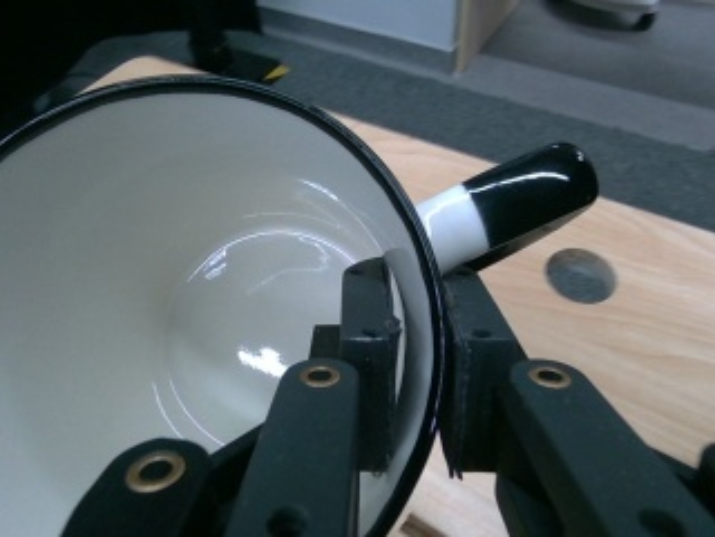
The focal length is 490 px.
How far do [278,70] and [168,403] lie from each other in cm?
166.8

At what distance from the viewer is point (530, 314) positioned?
1.097 ft

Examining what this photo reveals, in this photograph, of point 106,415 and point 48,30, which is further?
point 48,30

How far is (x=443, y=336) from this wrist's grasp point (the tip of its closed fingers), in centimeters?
3.3

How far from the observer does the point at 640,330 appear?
1.054 ft

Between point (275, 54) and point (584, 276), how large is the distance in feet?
5.42

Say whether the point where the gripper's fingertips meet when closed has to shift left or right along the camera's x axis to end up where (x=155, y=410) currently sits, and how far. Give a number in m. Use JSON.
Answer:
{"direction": "left", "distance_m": 0.066}

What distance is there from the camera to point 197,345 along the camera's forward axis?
13.9 cm

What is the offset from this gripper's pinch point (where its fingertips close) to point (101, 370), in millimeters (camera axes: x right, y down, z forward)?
(-77, 20, 14)

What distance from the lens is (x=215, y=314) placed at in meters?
0.14

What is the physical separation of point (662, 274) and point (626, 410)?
115 mm

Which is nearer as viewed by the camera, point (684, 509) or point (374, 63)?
point (684, 509)

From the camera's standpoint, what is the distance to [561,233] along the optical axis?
14.77 inches

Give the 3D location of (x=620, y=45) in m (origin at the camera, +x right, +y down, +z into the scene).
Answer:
(0.879, -0.744, 1.599)

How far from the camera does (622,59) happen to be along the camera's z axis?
1553 mm

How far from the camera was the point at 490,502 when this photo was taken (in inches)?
10.46

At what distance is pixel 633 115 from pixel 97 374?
5.261 feet

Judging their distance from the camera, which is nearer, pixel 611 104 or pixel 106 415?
pixel 106 415

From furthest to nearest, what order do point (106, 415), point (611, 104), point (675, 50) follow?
point (675, 50)
point (611, 104)
point (106, 415)

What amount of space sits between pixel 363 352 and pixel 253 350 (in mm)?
70

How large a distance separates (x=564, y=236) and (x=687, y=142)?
1.24 meters

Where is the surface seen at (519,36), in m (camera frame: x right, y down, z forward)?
(0.566, -0.808, 1.678)

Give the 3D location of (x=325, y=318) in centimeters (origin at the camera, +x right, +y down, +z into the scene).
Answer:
(-0.9, 1.4, 13.1)

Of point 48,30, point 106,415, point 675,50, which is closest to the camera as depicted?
point 106,415

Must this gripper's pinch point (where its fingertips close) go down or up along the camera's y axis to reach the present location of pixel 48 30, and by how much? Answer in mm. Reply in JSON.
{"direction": "up", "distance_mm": 552}

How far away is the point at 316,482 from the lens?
0.05 meters

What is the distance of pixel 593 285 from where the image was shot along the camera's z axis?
0.35 m
